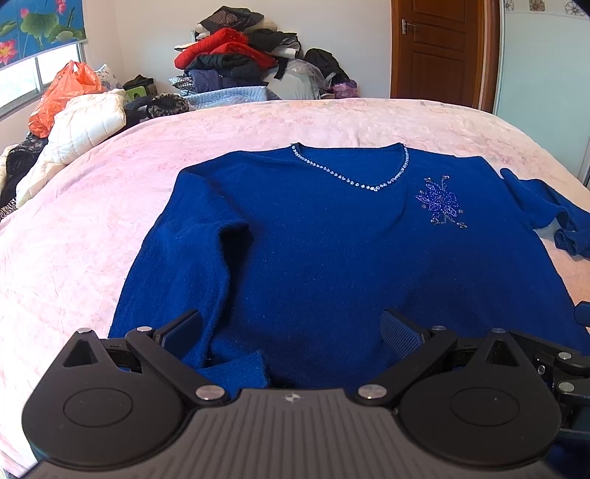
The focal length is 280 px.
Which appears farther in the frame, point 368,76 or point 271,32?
point 368,76

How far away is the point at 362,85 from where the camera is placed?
6.860ft

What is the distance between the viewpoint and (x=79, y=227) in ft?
1.064

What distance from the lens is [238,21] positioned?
1.434 meters

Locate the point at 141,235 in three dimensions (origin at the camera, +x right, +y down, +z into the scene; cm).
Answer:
(-18.2, -1.1, 30.0)

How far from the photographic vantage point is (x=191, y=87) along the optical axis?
1.526m

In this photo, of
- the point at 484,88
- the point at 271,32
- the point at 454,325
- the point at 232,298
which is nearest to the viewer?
the point at 454,325

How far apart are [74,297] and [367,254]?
31.3cm

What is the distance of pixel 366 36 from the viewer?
1786 millimetres

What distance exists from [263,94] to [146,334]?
1.024 meters

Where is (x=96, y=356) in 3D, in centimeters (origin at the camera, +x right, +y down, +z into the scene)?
(-6.3, 3.6, 6.7)

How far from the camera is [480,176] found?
347 mm

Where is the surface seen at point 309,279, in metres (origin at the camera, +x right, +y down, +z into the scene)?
(0.014, 0.029, 0.233)

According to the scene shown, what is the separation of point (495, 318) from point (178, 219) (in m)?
0.343

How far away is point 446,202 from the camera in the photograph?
0.308m

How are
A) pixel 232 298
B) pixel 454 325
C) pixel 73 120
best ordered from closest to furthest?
1. pixel 454 325
2. pixel 232 298
3. pixel 73 120

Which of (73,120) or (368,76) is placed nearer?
(73,120)

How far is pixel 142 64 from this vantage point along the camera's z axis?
2061 millimetres

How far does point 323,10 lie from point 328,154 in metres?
2.207

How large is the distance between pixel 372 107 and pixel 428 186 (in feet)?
1.370

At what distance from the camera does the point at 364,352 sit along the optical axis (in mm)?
177

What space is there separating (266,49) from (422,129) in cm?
162.3

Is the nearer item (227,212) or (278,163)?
(227,212)
